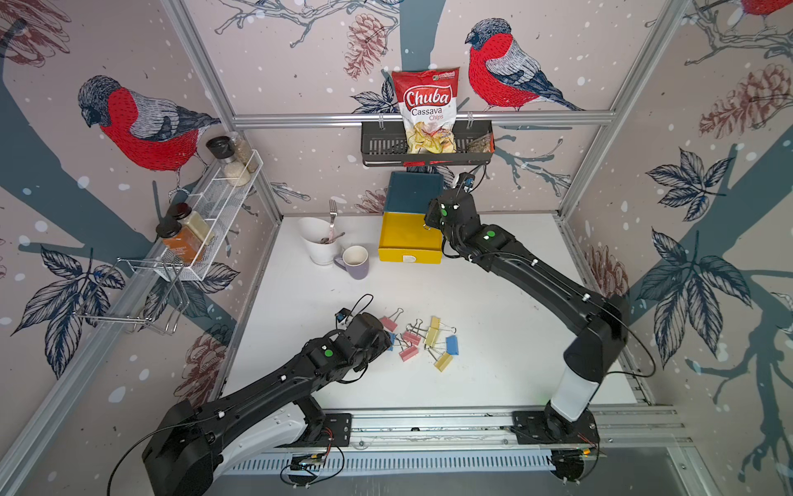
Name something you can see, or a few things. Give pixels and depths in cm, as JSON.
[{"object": "pink binder clip", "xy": [405, 354], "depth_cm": 85.8}, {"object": "purple mug", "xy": [355, 258], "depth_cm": 101.5}, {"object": "black lid spice jar", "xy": [236, 173], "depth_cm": 84.2}, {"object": "white utensil cup", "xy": [315, 232], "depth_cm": 105.3}, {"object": "metal fork", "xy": [333, 205], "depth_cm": 104.0}, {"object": "small clear spice jar", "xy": [244, 154], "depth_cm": 86.9}]
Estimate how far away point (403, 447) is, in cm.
73.0
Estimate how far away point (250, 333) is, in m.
0.926
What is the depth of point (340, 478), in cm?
68.4
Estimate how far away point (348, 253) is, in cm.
98.7
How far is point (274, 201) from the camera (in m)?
1.209
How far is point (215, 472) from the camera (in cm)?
46.0
